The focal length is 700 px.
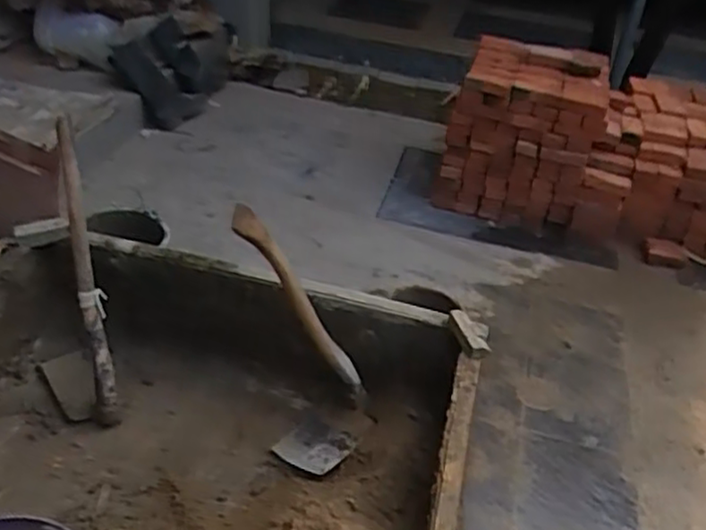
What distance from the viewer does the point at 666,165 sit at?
7.919 feet

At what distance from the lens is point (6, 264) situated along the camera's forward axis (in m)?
1.678

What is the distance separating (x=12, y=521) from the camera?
3.654 feet

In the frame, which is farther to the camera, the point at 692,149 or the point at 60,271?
the point at 692,149

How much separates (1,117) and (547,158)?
1984 mm

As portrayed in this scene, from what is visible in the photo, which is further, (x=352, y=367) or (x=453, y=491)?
(x=352, y=367)

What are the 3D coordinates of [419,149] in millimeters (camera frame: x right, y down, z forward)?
(270, -472, 2834)

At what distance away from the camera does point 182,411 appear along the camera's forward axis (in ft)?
5.985

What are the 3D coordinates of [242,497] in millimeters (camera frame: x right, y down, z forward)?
(-254, 536, 1603)

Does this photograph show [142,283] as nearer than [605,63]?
Yes

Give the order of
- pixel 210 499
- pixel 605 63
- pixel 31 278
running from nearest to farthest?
pixel 210 499
pixel 31 278
pixel 605 63

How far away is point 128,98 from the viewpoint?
276.4 cm

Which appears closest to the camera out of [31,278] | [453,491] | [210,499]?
[453,491]

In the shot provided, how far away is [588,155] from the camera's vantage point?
233.8 cm

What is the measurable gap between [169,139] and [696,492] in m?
2.166

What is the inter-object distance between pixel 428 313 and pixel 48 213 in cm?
98.7

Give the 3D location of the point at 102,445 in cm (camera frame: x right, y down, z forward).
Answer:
(-62.0, 44.7, 172.1)

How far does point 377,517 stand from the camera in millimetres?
1432

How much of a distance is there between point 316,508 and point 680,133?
6.413ft

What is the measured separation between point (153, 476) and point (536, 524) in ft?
2.964

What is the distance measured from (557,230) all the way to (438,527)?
5.215ft

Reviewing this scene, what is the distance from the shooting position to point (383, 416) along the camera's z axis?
5.707 feet

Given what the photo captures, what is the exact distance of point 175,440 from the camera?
1752mm
